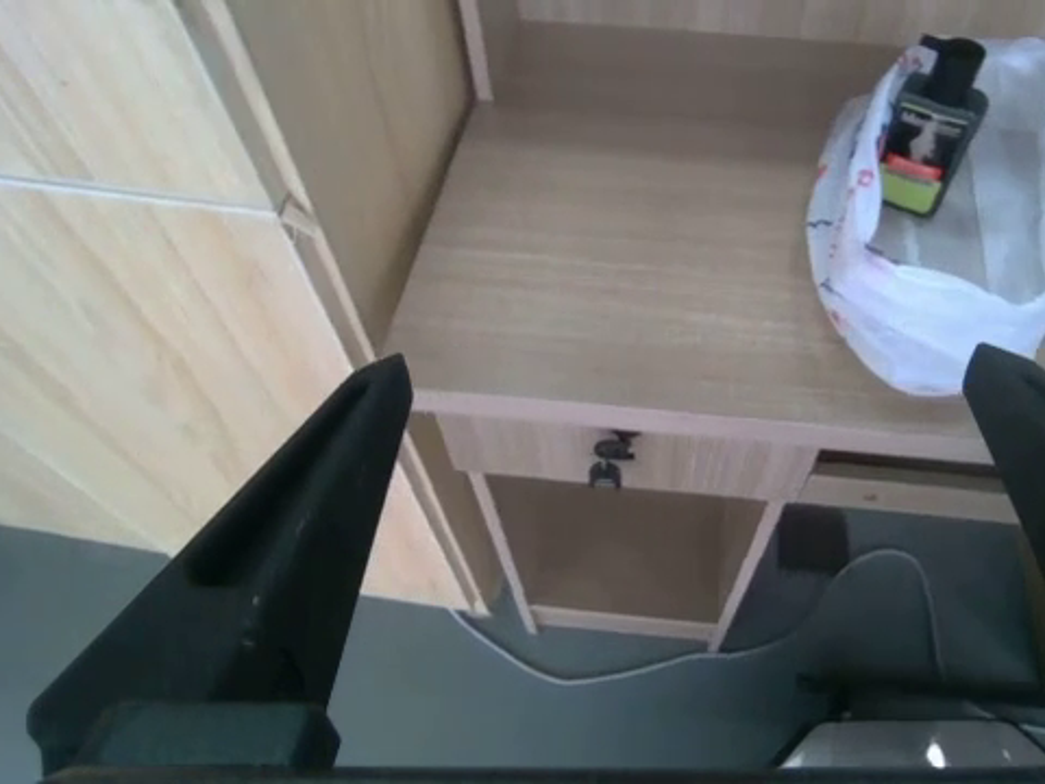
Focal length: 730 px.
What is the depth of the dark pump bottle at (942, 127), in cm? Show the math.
Physical size ≈ 6.1 cm
Edge pixels: (894, 106), (970, 140)
Size in pixels = √((970 - 894)² + (140 - 106)²) = 83 px
Depth = focal length · physical size / size in pixels = 730 · 6.1 / 83 = 53.7 cm
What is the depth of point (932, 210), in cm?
59.4
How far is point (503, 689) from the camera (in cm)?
108.5
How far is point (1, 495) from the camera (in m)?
0.975
